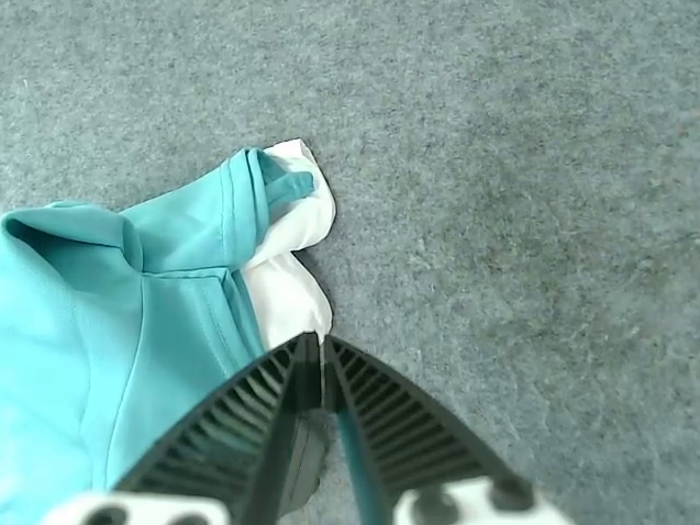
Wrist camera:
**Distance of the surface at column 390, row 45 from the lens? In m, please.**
0.281

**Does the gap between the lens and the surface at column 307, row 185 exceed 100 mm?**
Yes

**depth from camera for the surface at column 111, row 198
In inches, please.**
11.4

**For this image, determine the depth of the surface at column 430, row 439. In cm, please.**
9.2

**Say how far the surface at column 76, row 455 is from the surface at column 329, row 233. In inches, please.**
6.2

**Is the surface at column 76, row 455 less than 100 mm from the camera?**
No

